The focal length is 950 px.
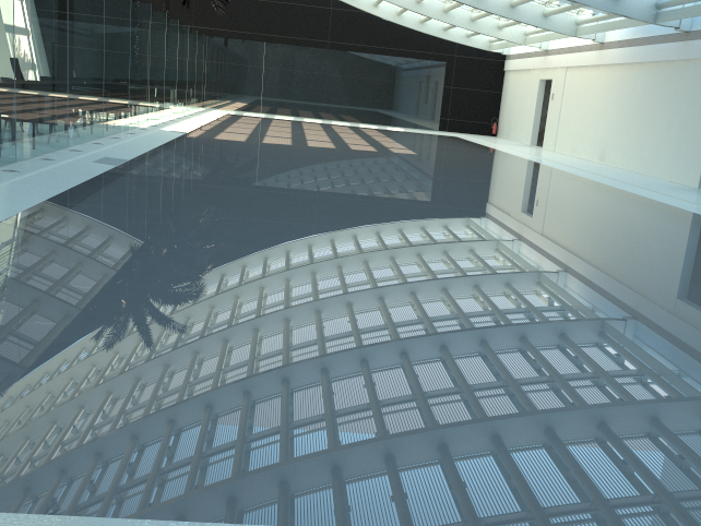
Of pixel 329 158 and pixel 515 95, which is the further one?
pixel 515 95

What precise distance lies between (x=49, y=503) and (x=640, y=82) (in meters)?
23.6

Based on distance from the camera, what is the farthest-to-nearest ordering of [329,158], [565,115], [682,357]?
[565,115] → [329,158] → [682,357]

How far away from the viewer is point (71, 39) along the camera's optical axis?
14.8m

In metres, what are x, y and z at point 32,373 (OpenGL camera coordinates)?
(-1.36, -0.48, -4.11)

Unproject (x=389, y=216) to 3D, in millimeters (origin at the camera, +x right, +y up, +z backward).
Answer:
(433, 500, -10722)

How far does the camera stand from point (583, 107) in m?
28.9

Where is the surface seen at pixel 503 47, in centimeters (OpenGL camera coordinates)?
(573, 792, -3666)

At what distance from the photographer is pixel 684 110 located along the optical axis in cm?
2134

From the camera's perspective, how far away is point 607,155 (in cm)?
2625

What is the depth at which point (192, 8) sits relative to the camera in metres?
38.9

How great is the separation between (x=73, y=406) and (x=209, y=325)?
1.51 meters

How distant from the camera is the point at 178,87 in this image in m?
29.1

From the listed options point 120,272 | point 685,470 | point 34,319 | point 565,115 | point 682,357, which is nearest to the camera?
point 685,470

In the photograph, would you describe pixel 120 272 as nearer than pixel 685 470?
No

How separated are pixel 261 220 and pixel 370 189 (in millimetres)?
4369

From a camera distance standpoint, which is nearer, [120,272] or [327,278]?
[120,272]

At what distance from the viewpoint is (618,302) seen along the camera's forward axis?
6.97m

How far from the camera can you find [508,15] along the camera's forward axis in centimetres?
2719

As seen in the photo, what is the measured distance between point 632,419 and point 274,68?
1386 inches

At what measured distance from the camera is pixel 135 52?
20876 millimetres

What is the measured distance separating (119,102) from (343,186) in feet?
23.8

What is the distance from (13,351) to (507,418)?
2261mm
